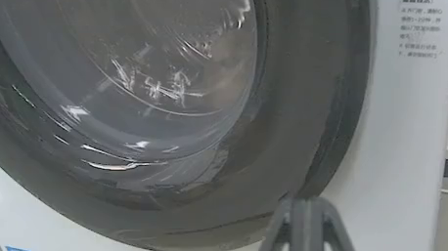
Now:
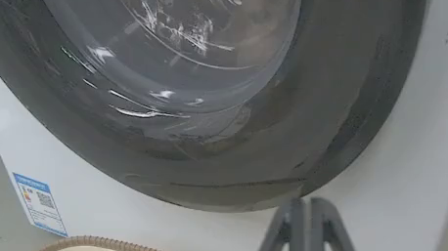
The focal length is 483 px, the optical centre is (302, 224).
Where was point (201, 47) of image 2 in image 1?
[174, 96]
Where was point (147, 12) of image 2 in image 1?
[118, 70]
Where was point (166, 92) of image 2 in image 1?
[142, 142]
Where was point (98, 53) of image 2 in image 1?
[72, 112]
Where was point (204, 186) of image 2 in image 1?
[190, 229]
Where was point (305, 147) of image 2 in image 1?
[282, 176]
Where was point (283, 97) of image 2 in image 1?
[253, 129]
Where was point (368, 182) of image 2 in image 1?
[351, 204]
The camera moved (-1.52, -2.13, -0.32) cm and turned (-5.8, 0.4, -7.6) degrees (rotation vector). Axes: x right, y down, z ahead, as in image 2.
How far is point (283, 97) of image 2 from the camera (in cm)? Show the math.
Same point in image 1: (253, 129)
Lens distortion: small
With the camera's turn undone = (253, 129) rotated by (5.8, -0.4, 7.6) degrees = (265, 71)
Parallax in y = 71 - 97 = -26 px
Pixels from centre = 71 - 224 = -153 px
Depth = (focal length * move down - pixels from centre * move ahead) / parallax = (483 * (-2.13) - (-153) * (-0.32)) / (-26) = (-1028.79 - 48.96) / (-26) = -1077.75 / (-26) = 41.5 cm
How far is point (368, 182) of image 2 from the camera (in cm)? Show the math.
Same point in image 1: (351, 204)
Lens distortion: small
With the camera's turn undone = (351, 204) rotated by (5.8, -0.4, 7.6) degrees = (354, 161)
Parallax in y = 161 - 182 = -21 px
Pixels from centre = 161 - 224 = -63 px
Depth = (focal length * move down - pixels from centre * move ahead) / parallax = (483 * (-2.13) - (-63) * (-0.32)) / (-21) = (-1028.79 - 20.16) / (-21) = -1048.95 / (-21) = 50.0 cm
